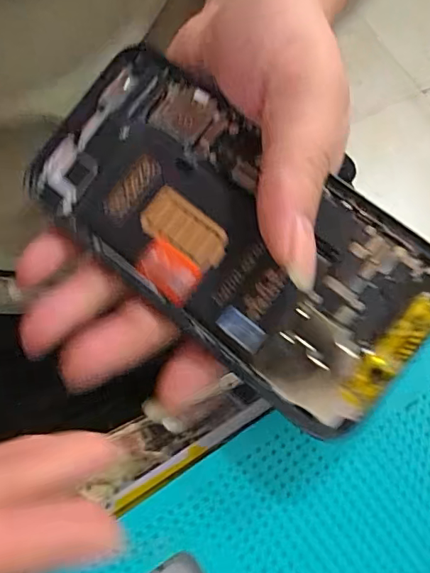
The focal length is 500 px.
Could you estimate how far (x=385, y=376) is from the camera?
0.503 ft

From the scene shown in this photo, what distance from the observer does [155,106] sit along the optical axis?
184 mm

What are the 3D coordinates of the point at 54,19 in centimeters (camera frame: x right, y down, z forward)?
(-8.5, -14.2, 27.6)

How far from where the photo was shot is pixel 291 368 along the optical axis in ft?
0.526

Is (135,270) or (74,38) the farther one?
(74,38)

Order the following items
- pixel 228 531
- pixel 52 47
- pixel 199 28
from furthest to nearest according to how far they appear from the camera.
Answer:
1. pixel 52 47
2. pixel 199 28
3. pixel 228 531

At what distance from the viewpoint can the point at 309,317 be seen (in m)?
0.161

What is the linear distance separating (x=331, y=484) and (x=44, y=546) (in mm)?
103

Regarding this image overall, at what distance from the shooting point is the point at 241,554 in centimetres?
16.4

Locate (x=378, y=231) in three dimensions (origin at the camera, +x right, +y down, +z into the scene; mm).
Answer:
(54, -18, 162)

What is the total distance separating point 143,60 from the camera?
190 mm

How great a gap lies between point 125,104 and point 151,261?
6.0 cm

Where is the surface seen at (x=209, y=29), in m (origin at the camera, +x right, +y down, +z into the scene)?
(-0.002, -0.094, 0.188)

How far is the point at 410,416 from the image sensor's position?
17.8 cm

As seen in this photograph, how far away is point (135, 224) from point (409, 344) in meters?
0.101

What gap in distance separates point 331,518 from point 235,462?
0.124 feet

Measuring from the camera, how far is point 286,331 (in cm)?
16.2

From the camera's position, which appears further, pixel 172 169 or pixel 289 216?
pixel 172 169

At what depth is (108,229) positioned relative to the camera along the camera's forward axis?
0.592ft

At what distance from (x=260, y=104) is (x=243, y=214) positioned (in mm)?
35

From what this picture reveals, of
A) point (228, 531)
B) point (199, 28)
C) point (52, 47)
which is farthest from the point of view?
point (52, 47)

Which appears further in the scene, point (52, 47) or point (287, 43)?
point (52, 47)

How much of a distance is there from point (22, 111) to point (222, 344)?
0.196m
